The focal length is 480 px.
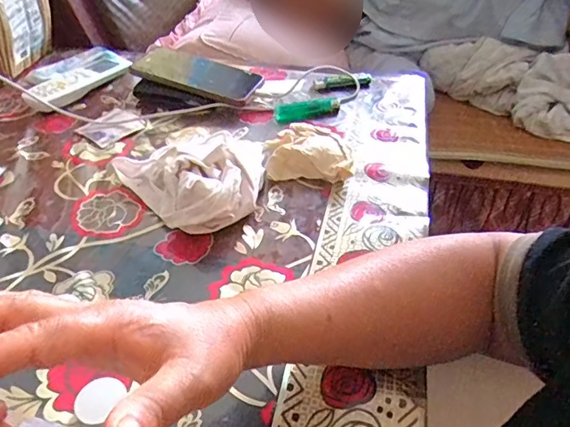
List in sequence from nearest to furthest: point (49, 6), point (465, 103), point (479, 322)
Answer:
point (479, 322)
point (49, 6)
point (465, 103)

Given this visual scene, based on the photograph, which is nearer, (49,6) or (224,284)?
(224,284)

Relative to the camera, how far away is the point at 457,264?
0.325m

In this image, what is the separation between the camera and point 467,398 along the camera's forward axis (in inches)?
24.13

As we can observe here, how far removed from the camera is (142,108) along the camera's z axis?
65.1 centimetres

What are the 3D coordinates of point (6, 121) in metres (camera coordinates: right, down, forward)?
(-0.354, -0.117, 0.608)

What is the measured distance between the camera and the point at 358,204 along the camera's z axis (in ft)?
1.602

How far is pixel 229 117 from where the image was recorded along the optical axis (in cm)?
61.6

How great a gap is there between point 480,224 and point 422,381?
0.652m

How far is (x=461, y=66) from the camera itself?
3.207 feet

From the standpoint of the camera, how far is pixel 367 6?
99.0 centimetres

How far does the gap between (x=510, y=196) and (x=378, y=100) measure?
369 millimetres

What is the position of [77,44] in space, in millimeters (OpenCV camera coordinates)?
(-341, -279, 785)

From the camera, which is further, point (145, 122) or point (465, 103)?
point (465, 103)

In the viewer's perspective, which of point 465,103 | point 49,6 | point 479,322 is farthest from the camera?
point 465,103

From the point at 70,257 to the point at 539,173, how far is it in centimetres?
76.2

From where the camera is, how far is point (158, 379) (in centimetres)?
20.5

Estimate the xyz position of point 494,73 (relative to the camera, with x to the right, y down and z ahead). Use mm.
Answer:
(424, -283, 966)

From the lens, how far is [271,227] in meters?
0.465

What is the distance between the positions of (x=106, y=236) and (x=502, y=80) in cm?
84.2

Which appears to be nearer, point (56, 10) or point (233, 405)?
point (233, 405)

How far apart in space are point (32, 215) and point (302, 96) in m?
0.367

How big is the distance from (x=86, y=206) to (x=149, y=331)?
30.3 centimetres
